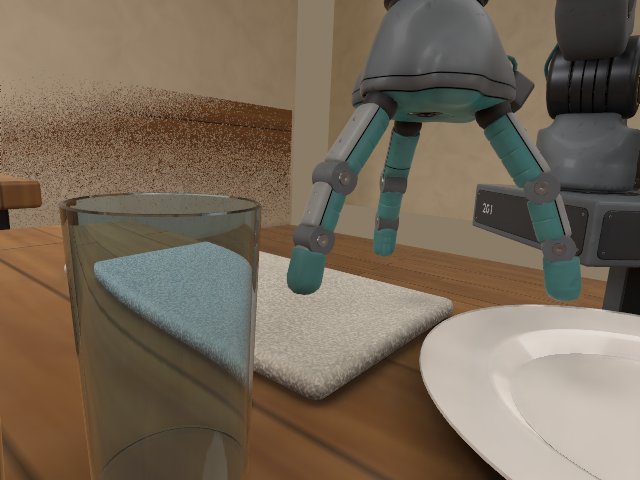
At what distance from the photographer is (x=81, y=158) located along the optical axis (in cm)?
381.2

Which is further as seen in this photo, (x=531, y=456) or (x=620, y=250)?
(x=620, y=250)

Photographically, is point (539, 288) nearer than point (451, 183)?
Yes

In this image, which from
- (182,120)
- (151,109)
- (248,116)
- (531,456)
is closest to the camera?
(531,456)

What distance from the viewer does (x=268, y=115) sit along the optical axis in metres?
5.51

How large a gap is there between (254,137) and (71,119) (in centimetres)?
216.7

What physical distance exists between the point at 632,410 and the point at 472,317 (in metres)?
0.11

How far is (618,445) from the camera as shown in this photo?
210mm

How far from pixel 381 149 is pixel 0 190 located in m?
7.89

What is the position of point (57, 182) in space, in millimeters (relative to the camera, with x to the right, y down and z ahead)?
(-2302, -504, 3690)

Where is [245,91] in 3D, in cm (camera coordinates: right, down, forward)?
(-91.2, -181.8, 515.0)

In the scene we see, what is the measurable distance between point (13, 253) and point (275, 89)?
5.38 m

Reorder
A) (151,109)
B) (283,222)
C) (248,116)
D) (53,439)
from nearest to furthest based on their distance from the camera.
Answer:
(53,439) < (151,109) < (248,116) < (283,222)

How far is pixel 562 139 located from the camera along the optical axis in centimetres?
64.6

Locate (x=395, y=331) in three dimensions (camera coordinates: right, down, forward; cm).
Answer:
(5.5, 6.7, 30.7)

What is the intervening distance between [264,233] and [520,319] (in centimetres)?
510.7

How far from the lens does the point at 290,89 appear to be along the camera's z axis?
5.75 meters

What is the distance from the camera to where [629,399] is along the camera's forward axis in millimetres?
252

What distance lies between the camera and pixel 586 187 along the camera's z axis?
623mm

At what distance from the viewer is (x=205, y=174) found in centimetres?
488.3

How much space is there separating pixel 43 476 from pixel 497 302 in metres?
3.26

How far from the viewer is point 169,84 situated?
14.316 ft

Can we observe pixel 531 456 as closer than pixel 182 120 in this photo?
Yes
